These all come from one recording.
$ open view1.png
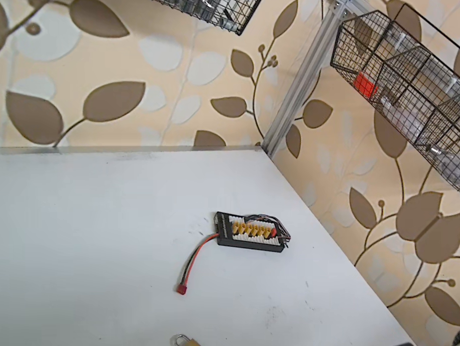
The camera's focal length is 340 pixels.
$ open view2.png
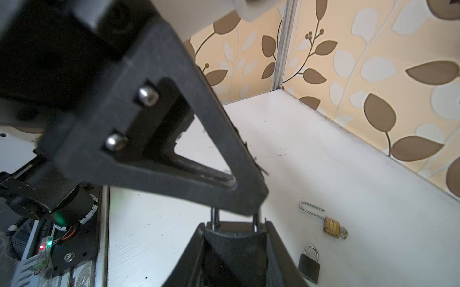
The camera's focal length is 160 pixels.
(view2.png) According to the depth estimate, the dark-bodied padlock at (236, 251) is 3.0 in from the camera.
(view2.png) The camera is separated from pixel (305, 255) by 11.3 in.
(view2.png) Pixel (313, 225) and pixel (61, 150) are 15.3 in apart.
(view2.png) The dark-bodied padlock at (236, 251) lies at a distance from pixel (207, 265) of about 0.6 in.
